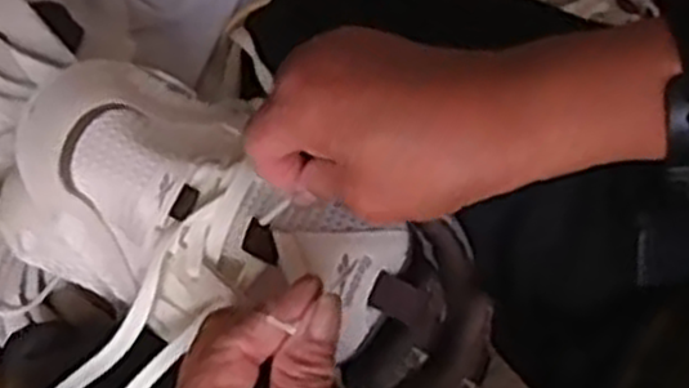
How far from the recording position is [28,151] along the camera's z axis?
444 mm

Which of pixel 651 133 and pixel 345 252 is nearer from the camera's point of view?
pixel 651 133

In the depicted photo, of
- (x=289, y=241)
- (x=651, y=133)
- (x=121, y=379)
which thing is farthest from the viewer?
(x=121, y=379)

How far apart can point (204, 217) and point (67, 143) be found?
6.8 cm

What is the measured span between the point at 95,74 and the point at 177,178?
62 mm

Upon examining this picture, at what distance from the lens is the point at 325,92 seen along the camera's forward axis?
33.4 centimetres

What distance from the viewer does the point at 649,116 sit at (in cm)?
32.6

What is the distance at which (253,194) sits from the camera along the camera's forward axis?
0.416 meters

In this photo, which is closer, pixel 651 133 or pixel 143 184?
pixel 651 133

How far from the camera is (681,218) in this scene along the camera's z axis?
34.9cm

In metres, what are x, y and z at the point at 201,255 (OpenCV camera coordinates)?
(-0.061, 0.026, 0.421)

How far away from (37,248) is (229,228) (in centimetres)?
12.2

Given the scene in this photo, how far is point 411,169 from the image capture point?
337 mm

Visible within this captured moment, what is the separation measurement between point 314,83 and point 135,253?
15.0cm

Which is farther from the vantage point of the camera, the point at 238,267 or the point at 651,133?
the point at 238,267

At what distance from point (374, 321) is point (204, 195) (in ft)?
0.298

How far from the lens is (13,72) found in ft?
2.502

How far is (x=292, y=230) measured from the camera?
40.5cm

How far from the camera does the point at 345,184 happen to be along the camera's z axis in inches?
13.71

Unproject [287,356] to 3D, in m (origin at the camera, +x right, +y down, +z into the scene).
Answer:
(-0.020, 0.057, 0.348)

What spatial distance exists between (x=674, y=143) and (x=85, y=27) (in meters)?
0.698

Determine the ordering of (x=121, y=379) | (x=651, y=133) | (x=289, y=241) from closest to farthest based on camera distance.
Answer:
(x=651, y=133)
(x=289, y=241)
(x=121, y=379)

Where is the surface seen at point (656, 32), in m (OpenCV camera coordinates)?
(0.106, -0.055, 0.332)
